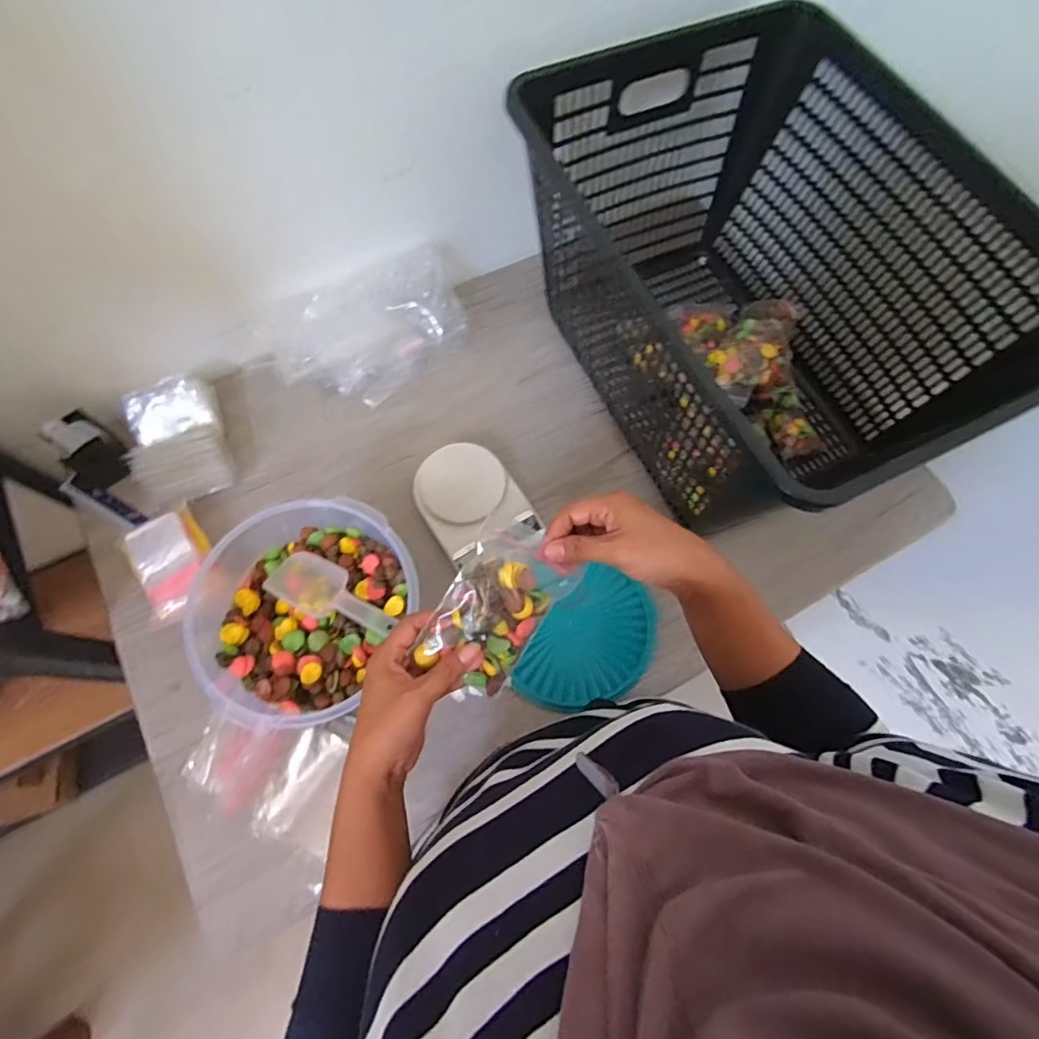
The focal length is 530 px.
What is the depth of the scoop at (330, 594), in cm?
53.5
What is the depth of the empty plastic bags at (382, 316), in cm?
76.6
